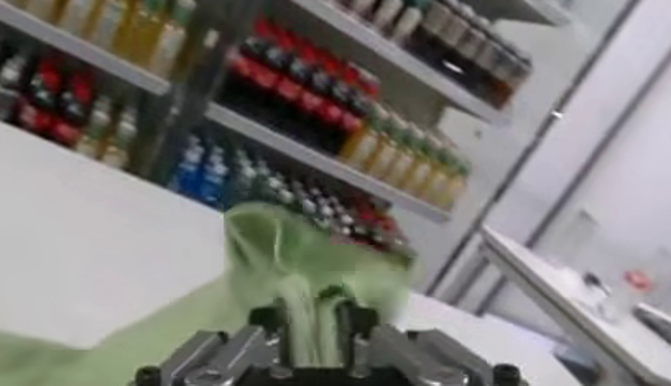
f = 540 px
The camera sees the spot at pixel column 510, row 56 at a depth of 5.4 feet.
The depth of the spot at pixel column 125, row 41 is 4.0 feet.
The nearer to the camera, of the spot at pixel column 454, row 110 and the spot at pixel column 385, row 0, is the spot at pixel column 385, row 0.
